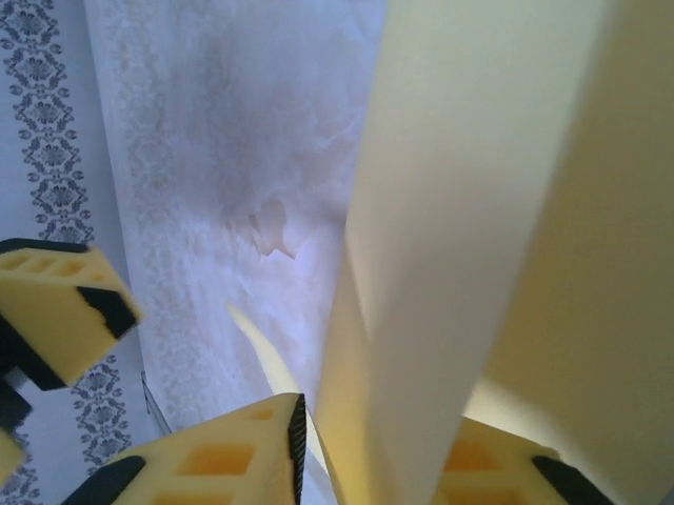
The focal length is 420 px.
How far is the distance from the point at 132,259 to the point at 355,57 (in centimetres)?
54.0

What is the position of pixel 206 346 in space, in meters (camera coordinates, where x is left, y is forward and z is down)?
(0.099, 0.315, 0.068)

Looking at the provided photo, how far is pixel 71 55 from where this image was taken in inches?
23.59

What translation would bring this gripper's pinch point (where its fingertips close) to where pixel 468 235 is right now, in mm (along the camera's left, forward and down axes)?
(-30, 2, -40)

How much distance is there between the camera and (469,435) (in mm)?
70

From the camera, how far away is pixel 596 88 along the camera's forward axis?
0.232 ft

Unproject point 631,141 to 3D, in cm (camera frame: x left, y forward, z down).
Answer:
(-4.9, 6.8, -1.9)

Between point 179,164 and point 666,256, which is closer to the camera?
point 666,256

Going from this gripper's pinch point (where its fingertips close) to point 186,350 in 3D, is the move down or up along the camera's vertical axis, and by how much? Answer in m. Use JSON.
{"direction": "down", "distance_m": 0.050}

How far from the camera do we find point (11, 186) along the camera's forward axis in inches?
22.72

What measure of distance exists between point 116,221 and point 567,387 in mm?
694

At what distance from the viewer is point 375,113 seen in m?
0.118

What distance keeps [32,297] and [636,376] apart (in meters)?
0.179

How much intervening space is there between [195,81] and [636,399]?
250 millimetres

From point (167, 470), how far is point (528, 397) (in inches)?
2.93

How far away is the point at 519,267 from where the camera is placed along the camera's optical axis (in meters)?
0.088

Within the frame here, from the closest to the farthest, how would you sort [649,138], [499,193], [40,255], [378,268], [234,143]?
[649,138] → [499,193] → [378,268] → [40,255] → [234,143]

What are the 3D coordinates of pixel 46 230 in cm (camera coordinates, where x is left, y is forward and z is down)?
(42.8, 60.4, -3.9)

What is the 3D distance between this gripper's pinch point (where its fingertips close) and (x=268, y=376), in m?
0.135

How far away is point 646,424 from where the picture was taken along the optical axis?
7.3cm

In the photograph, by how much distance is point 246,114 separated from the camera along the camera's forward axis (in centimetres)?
18.9

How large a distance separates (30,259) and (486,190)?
0.533ft

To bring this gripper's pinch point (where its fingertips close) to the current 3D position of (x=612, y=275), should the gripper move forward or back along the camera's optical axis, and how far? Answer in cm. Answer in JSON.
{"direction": "back", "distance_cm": 2.0}

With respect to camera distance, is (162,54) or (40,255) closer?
(40,255)

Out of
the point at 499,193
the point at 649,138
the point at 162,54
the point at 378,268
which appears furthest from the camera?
the point at 162,54

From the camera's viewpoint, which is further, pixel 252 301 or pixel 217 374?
pixel 217 374

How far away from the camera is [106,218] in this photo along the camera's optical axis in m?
0.641
